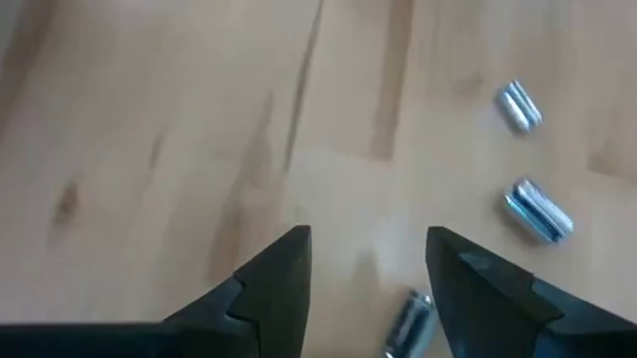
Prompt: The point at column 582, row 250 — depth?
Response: 0.159 m

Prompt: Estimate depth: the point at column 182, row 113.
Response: 0.170 m

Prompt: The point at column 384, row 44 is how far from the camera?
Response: 0.182 m

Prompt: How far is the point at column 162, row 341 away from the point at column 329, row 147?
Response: 0.136 m

